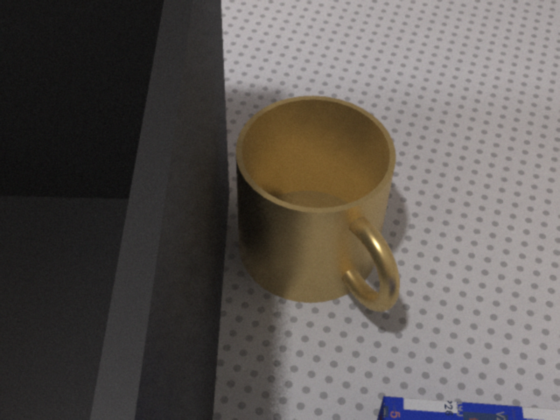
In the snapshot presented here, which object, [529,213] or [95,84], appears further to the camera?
[529,213]

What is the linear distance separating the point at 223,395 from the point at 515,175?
23.7 centimetres

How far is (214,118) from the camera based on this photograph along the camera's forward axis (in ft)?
1.188

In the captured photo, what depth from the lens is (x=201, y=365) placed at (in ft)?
1.073

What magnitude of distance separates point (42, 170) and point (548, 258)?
0.991 feet

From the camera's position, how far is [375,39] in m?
0.592

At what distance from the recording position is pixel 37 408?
39.9 cm

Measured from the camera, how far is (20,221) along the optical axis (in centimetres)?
47.3

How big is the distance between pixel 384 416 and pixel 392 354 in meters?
0.064

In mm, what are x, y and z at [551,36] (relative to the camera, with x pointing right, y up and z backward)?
(205, 131, -599)

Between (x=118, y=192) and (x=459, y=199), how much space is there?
0.690 ft

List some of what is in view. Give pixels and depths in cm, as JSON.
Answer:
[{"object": "mug", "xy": [316, 173], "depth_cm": 47.9}]

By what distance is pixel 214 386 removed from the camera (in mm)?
408

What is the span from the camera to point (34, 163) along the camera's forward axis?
0.462m

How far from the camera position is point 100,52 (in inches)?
15.64

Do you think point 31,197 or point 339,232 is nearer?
point 339,232

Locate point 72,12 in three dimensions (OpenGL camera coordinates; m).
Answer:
(-0.099, 0.094, -0.378)

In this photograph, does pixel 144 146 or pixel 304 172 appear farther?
pixel 304 172
